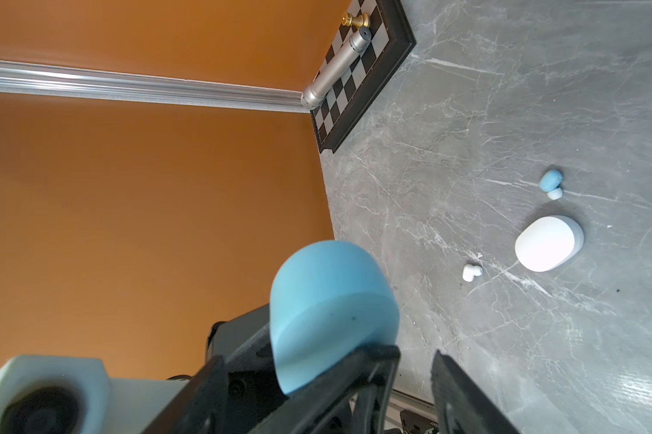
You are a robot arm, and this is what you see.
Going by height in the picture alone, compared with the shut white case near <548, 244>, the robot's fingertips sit lower.
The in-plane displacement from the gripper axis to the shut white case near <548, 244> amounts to 210 millimetres right and 69 millimetres down.
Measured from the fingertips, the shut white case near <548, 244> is 283 millimetres away.
